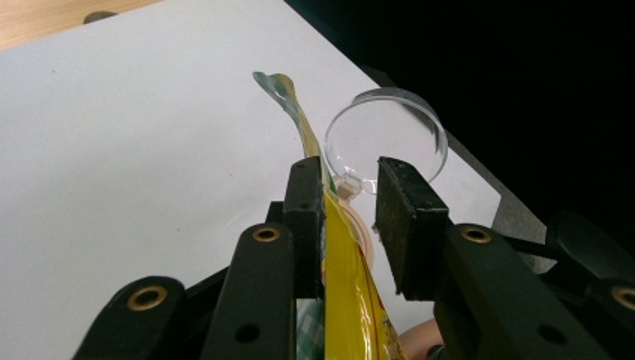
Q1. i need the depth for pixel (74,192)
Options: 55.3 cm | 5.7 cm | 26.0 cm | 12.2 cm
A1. 26.0 cm

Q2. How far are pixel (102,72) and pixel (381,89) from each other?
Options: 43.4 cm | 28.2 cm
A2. 28.2 cm

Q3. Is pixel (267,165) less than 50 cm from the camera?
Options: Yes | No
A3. Yes

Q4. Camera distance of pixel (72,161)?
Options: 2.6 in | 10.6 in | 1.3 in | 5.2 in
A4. 10.6 in

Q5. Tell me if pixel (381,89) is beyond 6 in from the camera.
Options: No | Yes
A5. Yes

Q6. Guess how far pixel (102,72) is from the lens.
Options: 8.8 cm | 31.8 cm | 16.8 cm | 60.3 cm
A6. 31.8 cm

